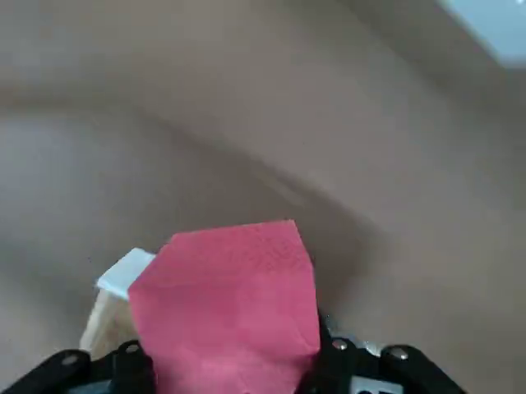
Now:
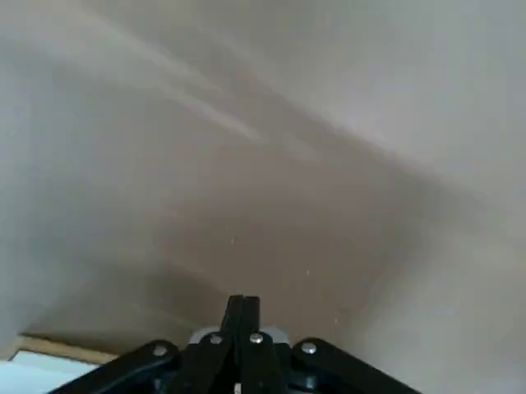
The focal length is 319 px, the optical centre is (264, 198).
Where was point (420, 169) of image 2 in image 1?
[360, 240]
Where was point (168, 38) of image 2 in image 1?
[258, 167]
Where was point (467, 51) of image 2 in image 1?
[381, 193]
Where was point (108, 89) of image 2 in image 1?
[227, 182]
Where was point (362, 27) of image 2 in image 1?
[338, 177]
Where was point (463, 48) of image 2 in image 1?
[379, 192]
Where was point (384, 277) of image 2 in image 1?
[339, 296]
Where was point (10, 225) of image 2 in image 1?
[155, 235]
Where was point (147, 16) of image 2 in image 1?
[252, 158]
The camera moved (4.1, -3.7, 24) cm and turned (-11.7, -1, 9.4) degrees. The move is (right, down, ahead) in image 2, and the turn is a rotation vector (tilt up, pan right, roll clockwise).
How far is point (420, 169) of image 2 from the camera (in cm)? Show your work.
Same point in image 1: (360, 240)
Lens distortion: small
With the camera's turn undone = (360, 240) rotated by (11.7, 1, -9.4) degrees = (366, 158)
Disparity in x = 366 - 420 = -54 px
Pixels from centre = 366 - 264 = 102 px
Depth = (focal length × move right - pixels from centre × move ahead) / disparity = (319 × 4.1 - 102 × 24) / (-54) = (1307.9 - 2448) / (-54) = -1140.1 / (-54) = 21.1 cm
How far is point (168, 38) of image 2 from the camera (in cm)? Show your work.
Same point in image 1: (258, 167)
Lens distortion: small
With the camera's turn undone = (258, 167) rotated by (11.7, 1, -9.4) degrees = (253, 100)
Disparity in x = 253 - 168 = 85 px
Pixels from centre = 253 - 264 = -11 px
Depth = (focal length × move right - pixels from centre × move ahead) / disparity = (319 × 4.1 - (-11) × 24) / 85 = (1307.9 - (-264)) / 85 = 1571.9 / 85 = 18.5 cm
